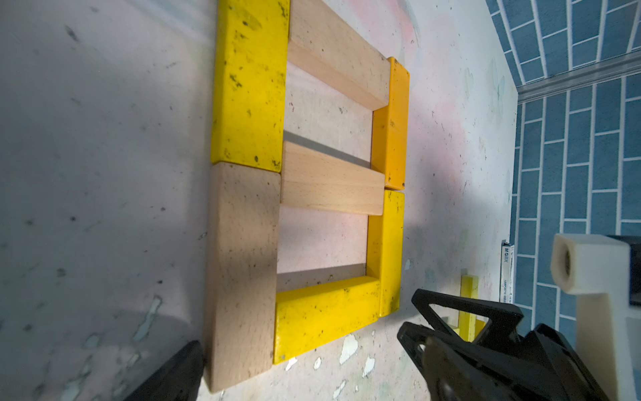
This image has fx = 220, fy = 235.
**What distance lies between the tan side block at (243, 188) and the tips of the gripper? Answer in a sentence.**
The gap from the gripper tips to the tan side block at (243, 188) is around 68 millimeters.

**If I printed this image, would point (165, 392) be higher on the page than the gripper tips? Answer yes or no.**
No.

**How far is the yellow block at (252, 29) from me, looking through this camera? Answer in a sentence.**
The distance between the camera and the yellow block at (252, 29) comes out to 97 millimeters.

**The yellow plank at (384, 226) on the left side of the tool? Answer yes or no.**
No.

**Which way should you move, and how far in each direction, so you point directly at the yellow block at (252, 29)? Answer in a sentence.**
The lateral and vertical move bringing the gripper in line with the yellow block at (252, 29) is 26 millimeters left and 111 millimeters up.

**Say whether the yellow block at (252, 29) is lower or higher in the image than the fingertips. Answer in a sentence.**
In the image, the yellow block at (252, 29) appears higher than the fingertips.

